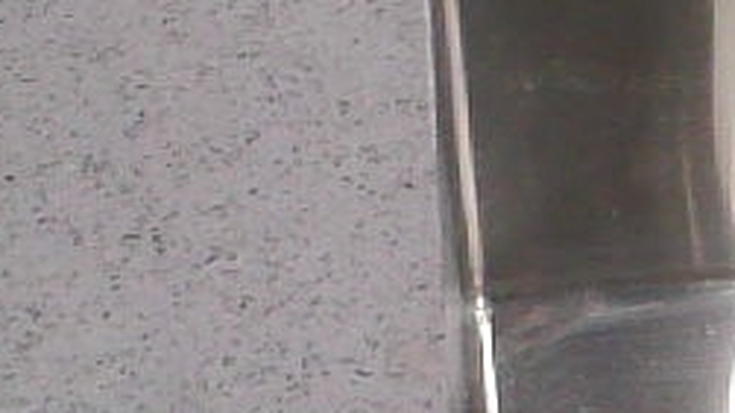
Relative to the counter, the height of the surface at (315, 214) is 0.0 centimetres.
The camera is 29.8 centimetres above the counter.
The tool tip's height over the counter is 18.7 centimetres.
